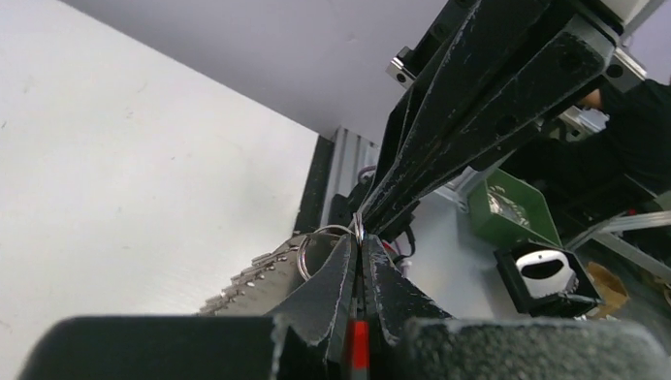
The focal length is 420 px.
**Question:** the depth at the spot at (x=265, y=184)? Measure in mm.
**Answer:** 629

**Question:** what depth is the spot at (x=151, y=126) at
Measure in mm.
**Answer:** 598

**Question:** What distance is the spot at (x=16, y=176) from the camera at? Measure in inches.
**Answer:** 17.8

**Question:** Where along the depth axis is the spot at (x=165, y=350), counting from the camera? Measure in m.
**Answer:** 0.033

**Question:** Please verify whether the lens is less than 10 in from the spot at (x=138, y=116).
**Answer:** no

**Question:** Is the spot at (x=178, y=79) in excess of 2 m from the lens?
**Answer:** no

